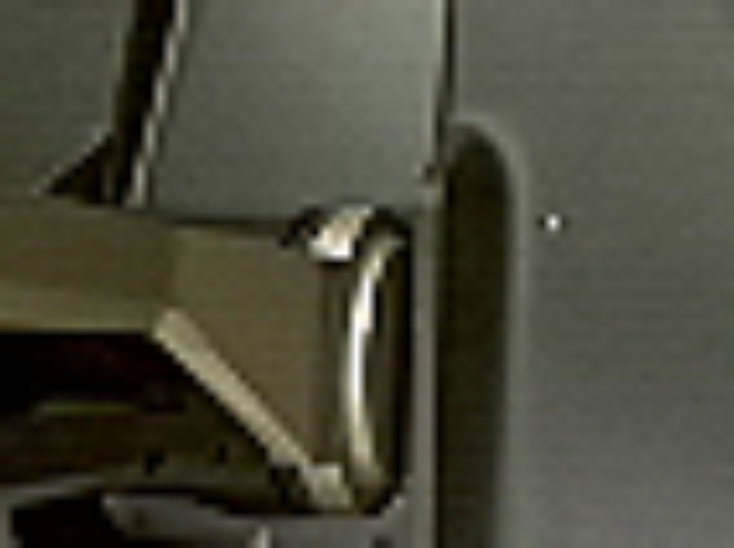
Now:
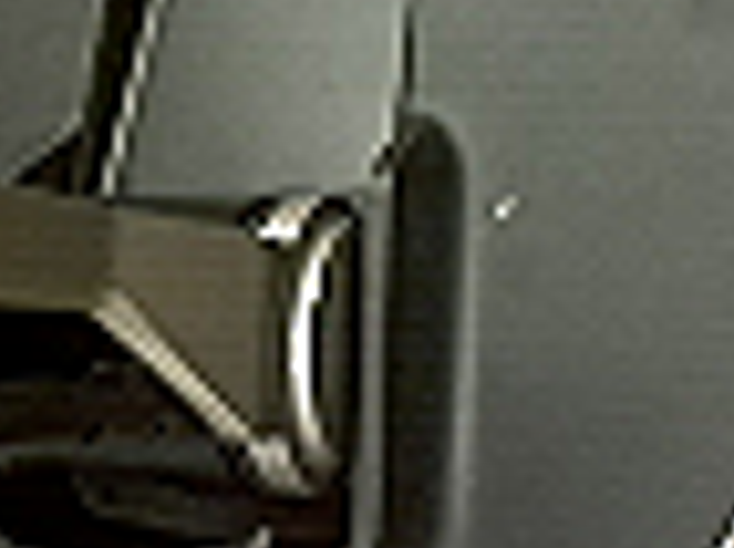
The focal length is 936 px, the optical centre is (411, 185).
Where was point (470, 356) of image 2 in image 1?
[522, 372]
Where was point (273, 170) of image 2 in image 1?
[314, 178]
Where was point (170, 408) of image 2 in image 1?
[228, 431]
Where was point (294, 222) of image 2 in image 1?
[346, 236]
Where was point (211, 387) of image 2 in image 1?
[271, 409]
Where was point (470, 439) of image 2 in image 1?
[523, 457]
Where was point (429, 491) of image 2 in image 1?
[482, 511]
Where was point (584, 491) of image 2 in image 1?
[643, 511]
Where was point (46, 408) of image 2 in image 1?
[107, 434]
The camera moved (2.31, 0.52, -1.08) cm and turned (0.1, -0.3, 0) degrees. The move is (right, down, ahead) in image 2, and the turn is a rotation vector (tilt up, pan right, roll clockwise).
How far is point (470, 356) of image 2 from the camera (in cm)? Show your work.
Match in image 1: (522, 372)
Lens distortion: small
Without the rotation = (522, 372) rotated by (-0.1, 0.3, 0) degrees = (527, 374)
Disparity in x = 527 - 470 = 57 px
Pixels from centre = 527 - 411 = 116 px
Depth = (focal length × move right - pixels from centre × move ahead) / disparity = (936 × 2.31 - 116 × (-1.08)) / 57 = (2162.16 - (-125.28)) / 57 = 2287.44 / 57 = 40.1 cm
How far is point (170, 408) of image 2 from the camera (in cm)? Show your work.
Match in image 1: (228, 431)
Lens distortion: small
Without the rotation = (228, 431) rotated by (-0.1, 0.3, 0) degrees = (233, 432)
Disparity in x = 233 - 170 = 63 px
Pixels from centre = 233 - 411 = -178 px
Depth = (focal length × move right - pixels from centre × move ahead) / disparity = (936 × 2.31 - (-178) × (-1.08)) / 63 = (2162.16 - 192.24) / 63 = 1969.92 / 63 = 31.3 cm
